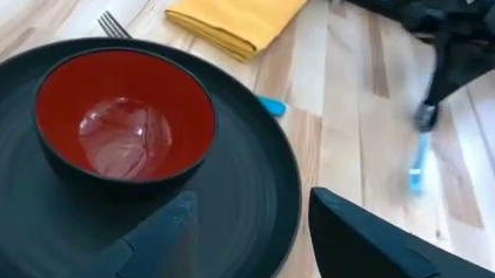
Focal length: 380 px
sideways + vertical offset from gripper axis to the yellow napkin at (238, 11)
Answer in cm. 1.5 centimetres right and 4.6 centimetres up.
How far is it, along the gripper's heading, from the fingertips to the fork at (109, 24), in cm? 28.7 centimetres.
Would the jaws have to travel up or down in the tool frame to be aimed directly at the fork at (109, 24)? Up.
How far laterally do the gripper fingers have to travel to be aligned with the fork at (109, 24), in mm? 114 millimetres left.
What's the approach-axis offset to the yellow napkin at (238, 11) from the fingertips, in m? 0.396 metres.
